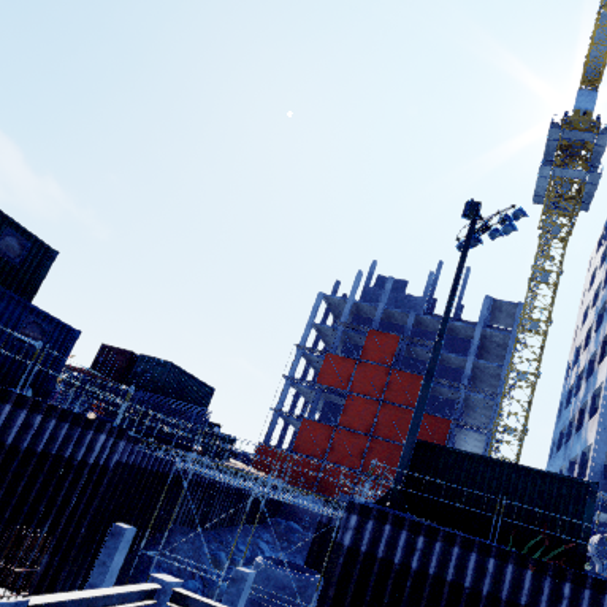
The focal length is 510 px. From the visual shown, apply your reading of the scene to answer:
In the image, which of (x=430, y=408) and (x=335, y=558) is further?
(x=430, y=408)

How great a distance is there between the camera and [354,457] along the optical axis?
5199 centimetres

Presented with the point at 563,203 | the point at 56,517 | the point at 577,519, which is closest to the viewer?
the point at 577,519

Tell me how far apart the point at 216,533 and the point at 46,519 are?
63.1 ft

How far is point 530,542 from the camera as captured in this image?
13.2 m

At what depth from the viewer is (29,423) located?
14083mm

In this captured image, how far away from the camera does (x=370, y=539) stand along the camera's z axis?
538 inches

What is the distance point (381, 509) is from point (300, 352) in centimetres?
4739

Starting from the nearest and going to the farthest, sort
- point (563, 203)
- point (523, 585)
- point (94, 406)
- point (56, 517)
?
point (523, 585) < point (56, 517) < point (94, 406) < point (563, 203)

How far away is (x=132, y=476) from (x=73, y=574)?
4.52m

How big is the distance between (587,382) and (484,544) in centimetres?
2644

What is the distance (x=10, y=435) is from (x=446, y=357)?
49.9 metres

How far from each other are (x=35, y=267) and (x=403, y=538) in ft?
50.9

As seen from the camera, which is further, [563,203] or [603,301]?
[563,203]

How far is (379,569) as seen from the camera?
13237 mm

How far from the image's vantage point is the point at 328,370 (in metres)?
57.3

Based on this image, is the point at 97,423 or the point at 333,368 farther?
the point at 333,368

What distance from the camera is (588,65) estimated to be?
49.8 meters

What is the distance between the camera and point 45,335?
17.2 meters

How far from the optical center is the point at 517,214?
17532mm

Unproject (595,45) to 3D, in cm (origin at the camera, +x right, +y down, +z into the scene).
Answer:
(2787, -2432, 4788)

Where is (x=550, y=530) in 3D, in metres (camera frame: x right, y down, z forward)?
(7.23, 6.64, 13.28)

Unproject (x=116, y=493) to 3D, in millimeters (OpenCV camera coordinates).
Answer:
(-8284, 8717, 23509)
